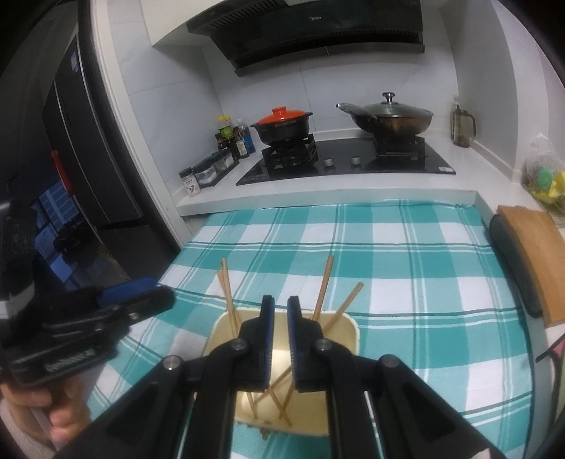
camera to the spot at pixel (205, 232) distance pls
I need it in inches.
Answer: About 27 in
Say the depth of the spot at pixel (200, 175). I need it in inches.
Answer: About 32 in
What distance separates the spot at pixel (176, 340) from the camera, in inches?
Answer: About 15 in
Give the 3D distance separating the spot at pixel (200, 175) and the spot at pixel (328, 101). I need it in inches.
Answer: About 27 in
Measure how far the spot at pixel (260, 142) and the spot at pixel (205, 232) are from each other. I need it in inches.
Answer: About 28 in
